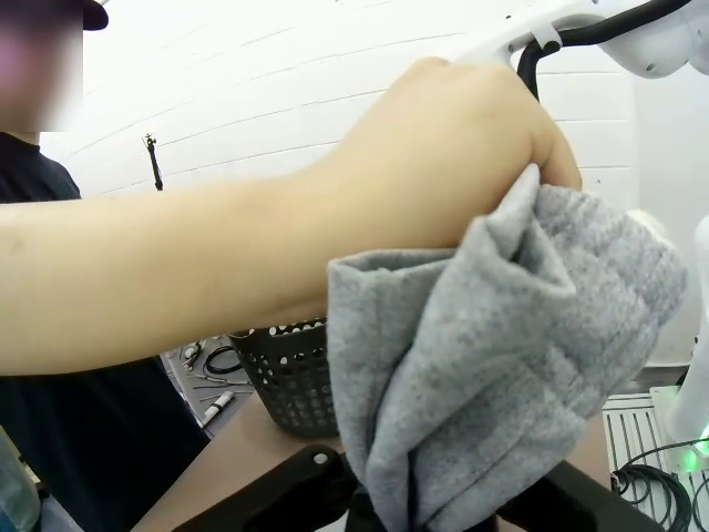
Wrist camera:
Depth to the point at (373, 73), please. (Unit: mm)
Roughly 1665 mm.
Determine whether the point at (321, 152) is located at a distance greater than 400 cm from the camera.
No.
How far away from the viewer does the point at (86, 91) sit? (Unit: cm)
Roughly 227.3 cm.
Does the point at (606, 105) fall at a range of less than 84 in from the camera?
Yes.
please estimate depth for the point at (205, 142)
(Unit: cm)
Roughly 209.6 cm.
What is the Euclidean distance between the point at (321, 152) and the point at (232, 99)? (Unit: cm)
Roughly 60.8 cm.
